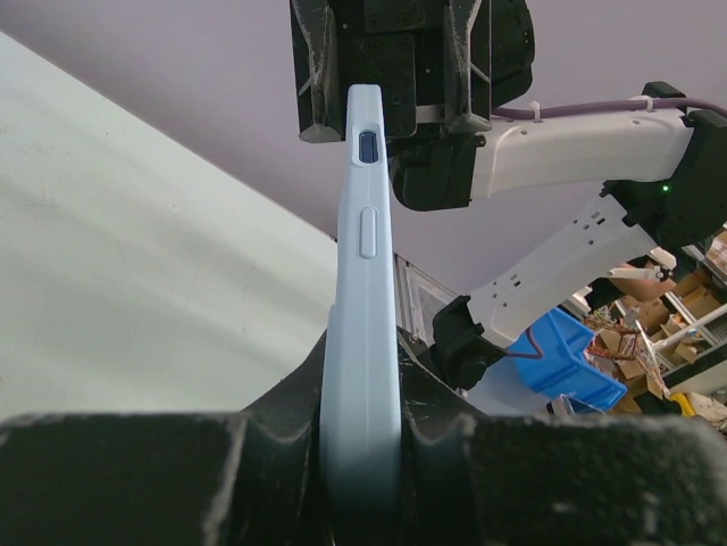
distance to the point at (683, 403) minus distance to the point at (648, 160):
3.455 m
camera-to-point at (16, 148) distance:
0.442 m
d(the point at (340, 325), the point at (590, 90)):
0.733 m
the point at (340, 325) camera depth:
0.084 m
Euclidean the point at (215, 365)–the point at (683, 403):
4.569 m
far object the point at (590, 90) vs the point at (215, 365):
The point at (590, 90)
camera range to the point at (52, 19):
0.597 m
